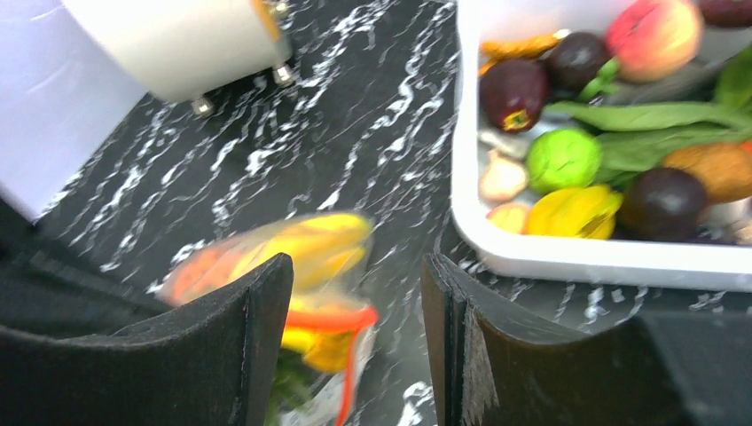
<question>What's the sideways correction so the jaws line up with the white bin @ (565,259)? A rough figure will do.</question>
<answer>right: 13 centimetres</answer>
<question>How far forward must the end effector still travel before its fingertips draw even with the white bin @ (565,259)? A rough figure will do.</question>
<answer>~5 centimetres</answer>
